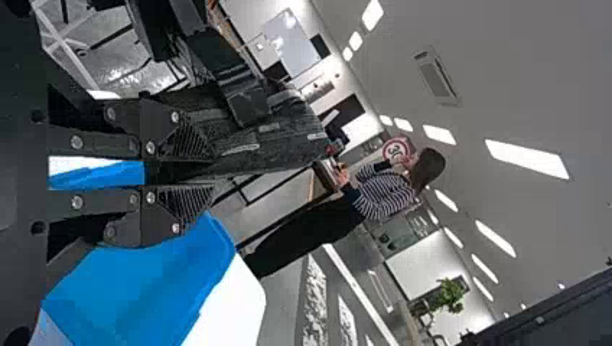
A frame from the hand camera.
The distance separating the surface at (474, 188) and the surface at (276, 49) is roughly 4.80 m.
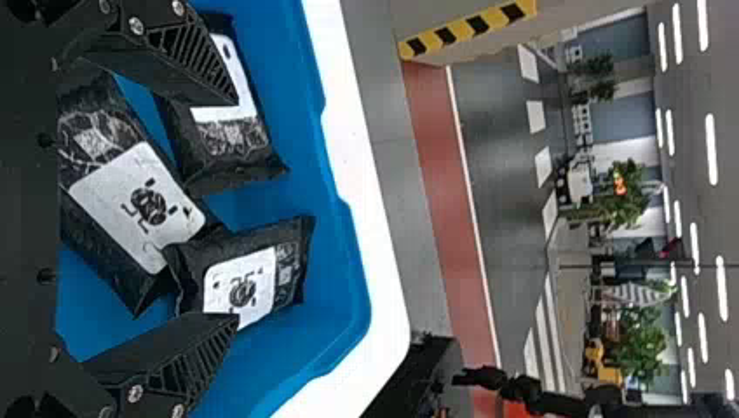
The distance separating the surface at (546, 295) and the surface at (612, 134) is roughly 5.73 m.
